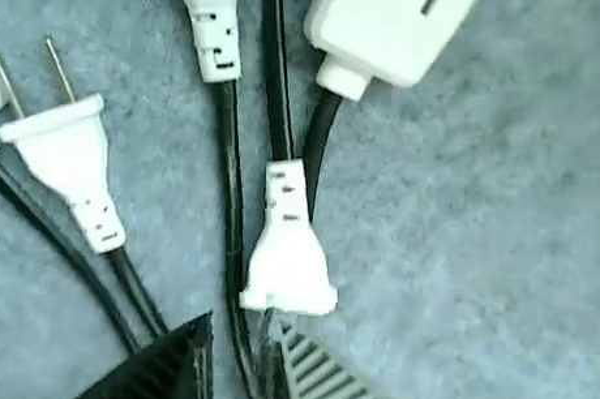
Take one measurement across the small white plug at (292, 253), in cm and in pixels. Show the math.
Physical size ~ 3.8 cm
Opposite edges: (287, 310), (301, 162)
Size in pixels = sqrt((301 - 287)**2 + (310 - 162)**2) = 149 px
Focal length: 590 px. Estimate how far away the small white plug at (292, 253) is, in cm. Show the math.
Distance from the camera = focal length * physical size / size in pixels = 590 * 3.8 / 149 = 15.0 cm
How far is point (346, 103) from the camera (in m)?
0.148
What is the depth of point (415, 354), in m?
0.172
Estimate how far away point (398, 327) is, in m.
0.169
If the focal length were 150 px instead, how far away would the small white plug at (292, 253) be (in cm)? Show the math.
Distance from the camera = focal length * physical size / size in pixels = 150 * 3.8 / 149 = 3.8 cm
